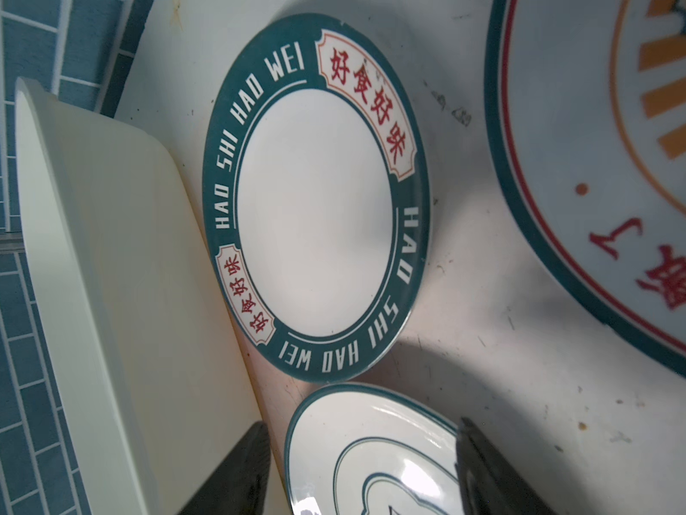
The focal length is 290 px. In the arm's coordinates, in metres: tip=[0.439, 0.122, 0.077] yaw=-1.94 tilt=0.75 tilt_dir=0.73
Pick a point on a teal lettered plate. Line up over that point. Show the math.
Teal lettered plate: at (317, 208)
Where the gripper would land: (434, 363)
Error right in the picture ~ -0.074 m
Error up in the picture ~ 0.071 m
Picture right, in the arm's axes = (cos(yaw), sin(yaw)) = (cos(-1.94), sin(-1.94)) = (-0.361, -0.933)
Picture up, in the arm's axes = (-sin(yaw), cos(yaw)) = (0.933, -0.361)
Move = error right * picture right + error up * picture up = -0.074 * (-0.361, -0.933) + 0.071 * (0.933, -0.361) = (0.093, 0.043) m
Target = tip + move = (0.439, 0.122) + (0.093, 0.043) = (0.532, 0.165) m
Length of the move = sqrt(0.093**2 + 0.043**2) = 0.102 m
Lined up to begin with (within 0.02 m)? 0.102 >= 0.02, so no
